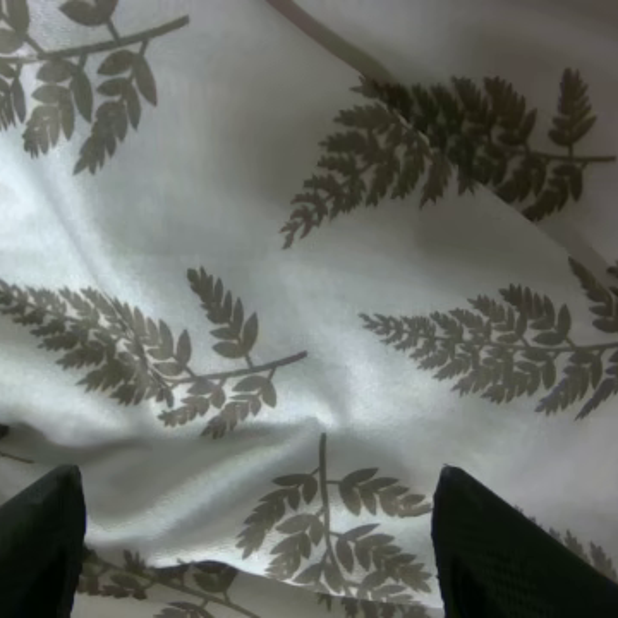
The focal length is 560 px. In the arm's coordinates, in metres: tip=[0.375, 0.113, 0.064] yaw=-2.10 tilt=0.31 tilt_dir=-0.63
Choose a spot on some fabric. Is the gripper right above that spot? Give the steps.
Fabric: pixel (153, 263)
Spot straight below the gripper: (250, 392)
Offset right in the image ≈ -0.028 m
Offset up in the image ≈ 0.039 m
Image right, in the arm's axes = (cos(yaw), sin(yaw)) = (cos(-2.10), sin(-2.10)) = (-0.505, -0.863)
Image up, in the arm's axes = (-sin(yaw), cos(yaw)) = (0.863, -0.505)
Move = offset right * image right + offset up * image up = -0.028 * (-0.505, -0.863) + 0.039 * (0.863, -0.505) = (0.048, 0.004) m
New position = tip + move = (0.375, 0.113) + (0.048, 0.004) = (0.423, 0.117) m
Distance to move = sqrt(0.048^2 + 0.004^2) = 0.048 m
Lined up (within 0.02 m)? 0.048 >= 0.02, so no
